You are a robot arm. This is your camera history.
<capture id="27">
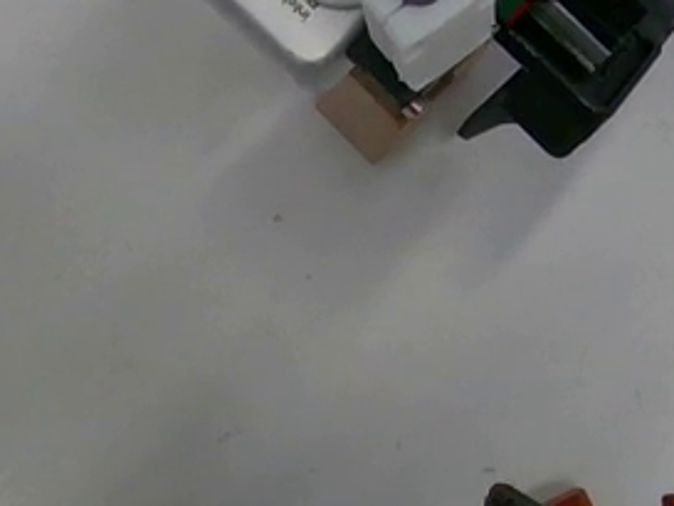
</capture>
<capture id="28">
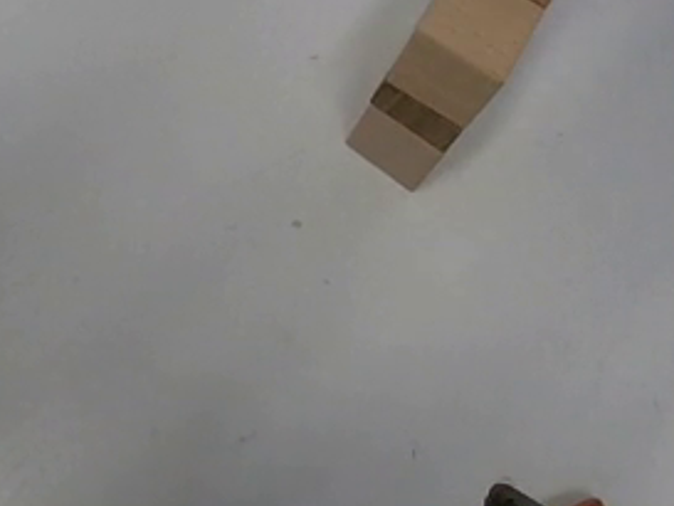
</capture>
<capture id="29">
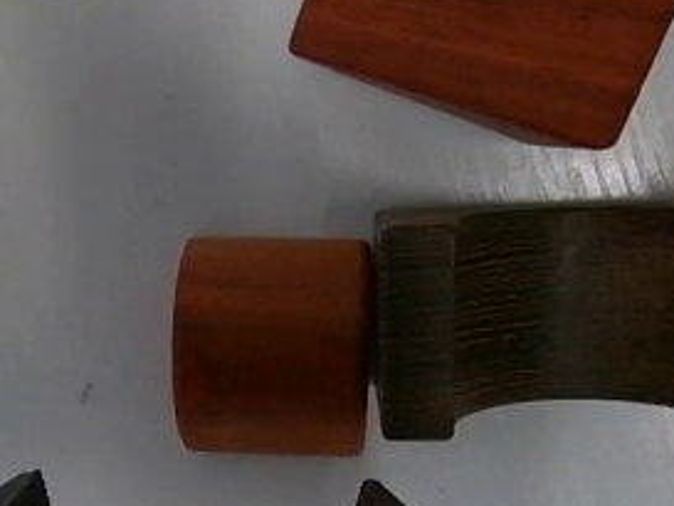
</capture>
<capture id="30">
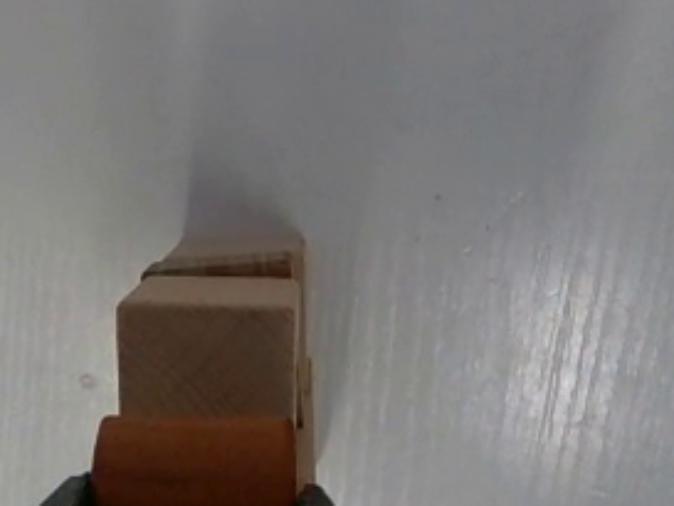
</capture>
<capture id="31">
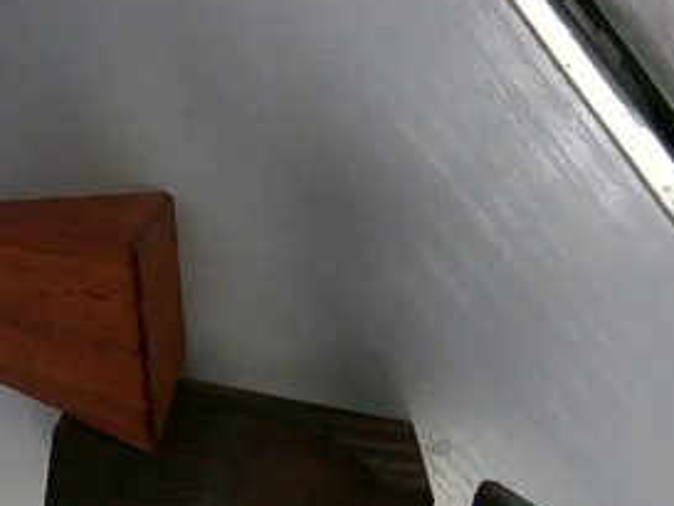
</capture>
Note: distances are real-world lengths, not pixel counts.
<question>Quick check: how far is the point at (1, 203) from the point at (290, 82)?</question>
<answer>Between the point at (1, 203) and the point at (290, 82), the distance is 52 mm.</answer>
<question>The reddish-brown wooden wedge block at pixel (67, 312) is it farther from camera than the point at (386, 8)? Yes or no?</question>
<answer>No.</answer>
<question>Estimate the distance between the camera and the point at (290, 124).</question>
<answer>By my estimate, the point at (290, 124) is 163 mm from the camera.</answer>
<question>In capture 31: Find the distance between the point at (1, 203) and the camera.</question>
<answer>The distance from the camera to the point at (1, 203) is 161 mm.</answer>
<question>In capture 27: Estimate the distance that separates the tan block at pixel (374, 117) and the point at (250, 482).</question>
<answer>Measured in 3D, the distance from the tan block at pixel (374, 117) to the point at (250, 482) is 129 mm.</answer>
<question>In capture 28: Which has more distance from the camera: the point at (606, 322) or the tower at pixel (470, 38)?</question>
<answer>When the tower at pixel (470, 38) and the point at (606, 322) are compared by camera distance, the farther is the point at (606, 322).</answer>
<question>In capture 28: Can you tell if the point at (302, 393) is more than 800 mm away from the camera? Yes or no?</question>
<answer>No.</answer>
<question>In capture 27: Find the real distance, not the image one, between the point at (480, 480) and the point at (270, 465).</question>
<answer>The point at (480, 480) and the point at (270, 465) are 73 mm apart.</answer>
